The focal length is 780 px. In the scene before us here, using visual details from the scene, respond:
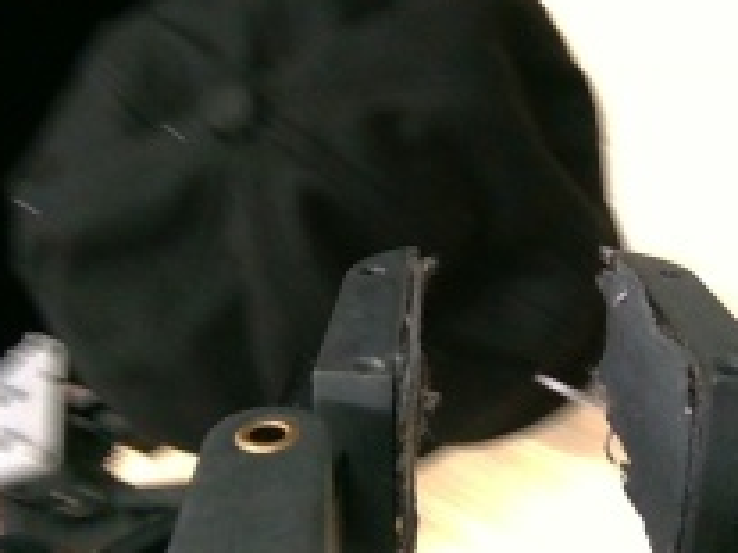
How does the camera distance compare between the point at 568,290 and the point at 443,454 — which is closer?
the point at 568,290

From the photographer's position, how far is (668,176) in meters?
0.405

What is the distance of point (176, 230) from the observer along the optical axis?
252 mm

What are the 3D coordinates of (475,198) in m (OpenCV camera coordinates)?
(0.035, -0.026, 0.251)

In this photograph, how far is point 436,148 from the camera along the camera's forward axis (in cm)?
23.8

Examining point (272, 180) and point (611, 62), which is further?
point (611, 62)

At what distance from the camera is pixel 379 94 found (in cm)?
23.5

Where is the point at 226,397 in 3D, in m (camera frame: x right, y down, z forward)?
(-0.047, 0.041, 0.270)

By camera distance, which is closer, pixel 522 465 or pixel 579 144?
pixel 579 144

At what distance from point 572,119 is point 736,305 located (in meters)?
0.153

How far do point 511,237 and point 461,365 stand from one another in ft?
0.170

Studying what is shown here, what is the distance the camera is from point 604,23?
46.9 centimetres

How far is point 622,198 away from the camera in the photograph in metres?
0.418

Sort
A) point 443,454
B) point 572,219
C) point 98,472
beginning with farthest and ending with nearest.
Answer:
point 443,454, point 98,472, point 572,219

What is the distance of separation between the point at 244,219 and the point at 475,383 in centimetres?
10.6

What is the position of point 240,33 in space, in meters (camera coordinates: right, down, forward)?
(-0.040, -0.077, 0.249)

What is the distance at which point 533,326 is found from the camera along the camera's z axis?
11.05 inches

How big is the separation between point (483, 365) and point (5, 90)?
1012mm

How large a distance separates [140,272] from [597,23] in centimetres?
34.3

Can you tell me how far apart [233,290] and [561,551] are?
0.727 ft

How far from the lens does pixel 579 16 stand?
1.592 ft

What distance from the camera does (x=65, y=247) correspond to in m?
0.258

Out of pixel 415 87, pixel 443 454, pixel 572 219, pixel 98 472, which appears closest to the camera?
pixel 415 87
